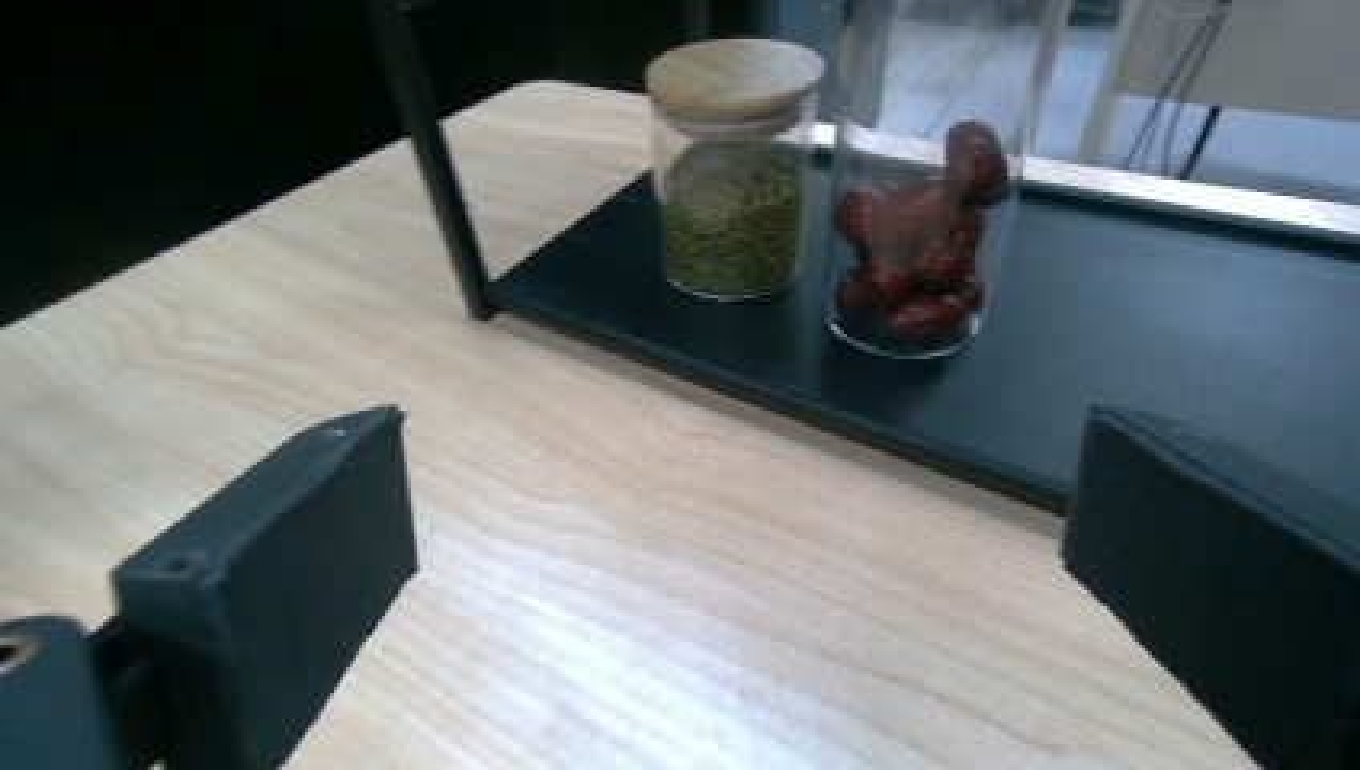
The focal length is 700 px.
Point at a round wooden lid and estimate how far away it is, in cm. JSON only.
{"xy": [723, 78], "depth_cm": 25.8}
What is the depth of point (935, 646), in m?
0.187
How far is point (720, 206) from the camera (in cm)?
27.3
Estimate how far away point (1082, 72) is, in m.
2.376
